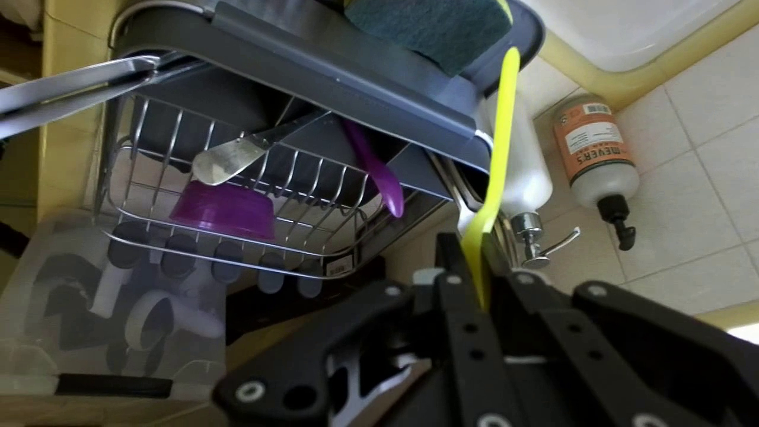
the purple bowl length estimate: 4.1 inches.
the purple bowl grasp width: 2.2 inches.
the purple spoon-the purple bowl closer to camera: The purple spoon.
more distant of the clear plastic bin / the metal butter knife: The clear plastic bin.
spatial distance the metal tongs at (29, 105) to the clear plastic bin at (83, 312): 19.0 inches.
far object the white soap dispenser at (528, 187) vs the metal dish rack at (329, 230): The metal dish rack.
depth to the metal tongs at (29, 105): 9.2 inches.
